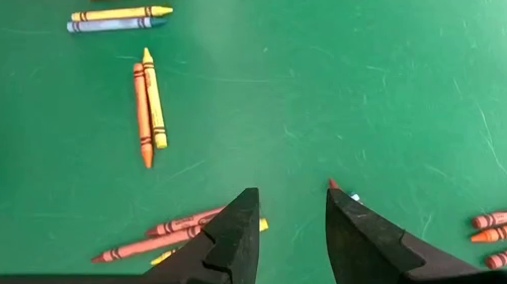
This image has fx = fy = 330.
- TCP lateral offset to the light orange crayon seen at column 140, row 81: 11.9 centimetres to the left.
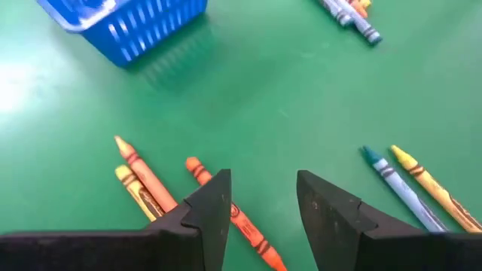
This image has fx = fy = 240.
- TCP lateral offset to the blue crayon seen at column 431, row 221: 10.8 centimetres to the right.
